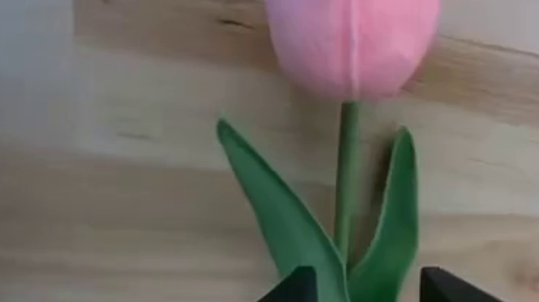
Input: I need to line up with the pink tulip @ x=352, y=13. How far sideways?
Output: Left 0.2 inches
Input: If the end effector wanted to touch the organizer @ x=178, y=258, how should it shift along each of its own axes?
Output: Organizer not found
